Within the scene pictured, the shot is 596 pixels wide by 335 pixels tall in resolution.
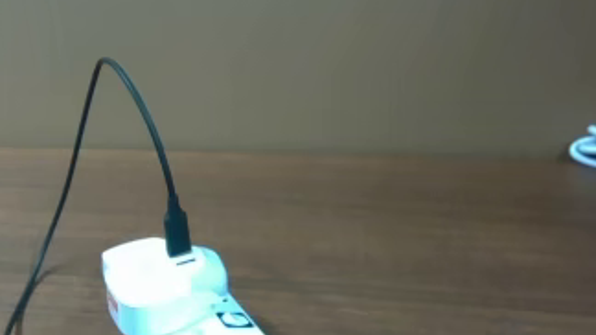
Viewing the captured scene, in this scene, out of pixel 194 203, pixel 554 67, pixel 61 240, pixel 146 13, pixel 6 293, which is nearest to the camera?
pixel 6 293

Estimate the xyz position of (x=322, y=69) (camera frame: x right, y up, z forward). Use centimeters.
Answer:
(2.2, 9.9, 62.0)

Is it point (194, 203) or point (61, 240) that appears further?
point (194, 203)

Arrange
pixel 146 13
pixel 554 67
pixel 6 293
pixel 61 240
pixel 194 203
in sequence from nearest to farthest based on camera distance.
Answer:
pixel 6 293 → pixel 61 240 → pixel 194 203 → pixel 146 13 → pixel 554 67

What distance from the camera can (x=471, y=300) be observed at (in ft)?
1.435

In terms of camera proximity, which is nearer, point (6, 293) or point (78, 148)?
point (6, 293)

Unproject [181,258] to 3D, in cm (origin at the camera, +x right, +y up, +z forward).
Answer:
(-6.9, -5.4, 34.7)

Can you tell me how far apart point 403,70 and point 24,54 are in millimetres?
390

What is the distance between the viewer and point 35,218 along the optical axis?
49.3 cm

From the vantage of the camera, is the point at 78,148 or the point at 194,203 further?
the point at 78,148

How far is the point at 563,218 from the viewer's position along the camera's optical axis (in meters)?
0.553

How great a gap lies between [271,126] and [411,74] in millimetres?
149

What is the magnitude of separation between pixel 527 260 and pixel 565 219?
0.281ft

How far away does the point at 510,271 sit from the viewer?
18.60 inches

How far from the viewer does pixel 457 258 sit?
485 millimetres

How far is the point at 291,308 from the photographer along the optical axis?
410 mm

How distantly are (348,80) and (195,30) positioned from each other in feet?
0.534

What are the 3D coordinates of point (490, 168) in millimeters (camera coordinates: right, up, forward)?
(186, -1, 640)

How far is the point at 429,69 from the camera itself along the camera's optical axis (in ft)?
2.058

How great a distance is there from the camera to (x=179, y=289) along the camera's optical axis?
13.05 inches

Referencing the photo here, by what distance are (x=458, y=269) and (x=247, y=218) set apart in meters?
0.171

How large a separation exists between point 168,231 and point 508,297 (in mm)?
245

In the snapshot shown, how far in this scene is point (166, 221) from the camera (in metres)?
0.345
